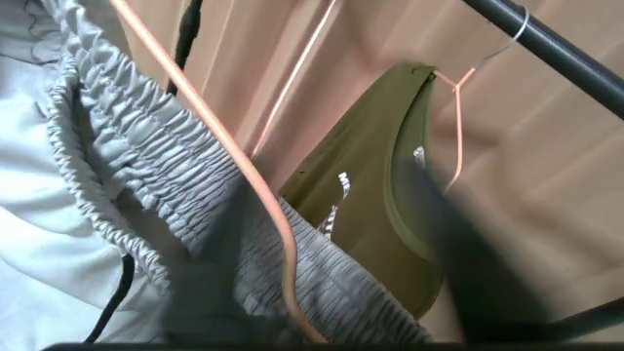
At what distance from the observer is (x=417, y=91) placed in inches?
17.18

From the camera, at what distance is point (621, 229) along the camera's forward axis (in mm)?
405

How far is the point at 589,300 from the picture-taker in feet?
1.520

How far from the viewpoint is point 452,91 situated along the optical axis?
44.4cm
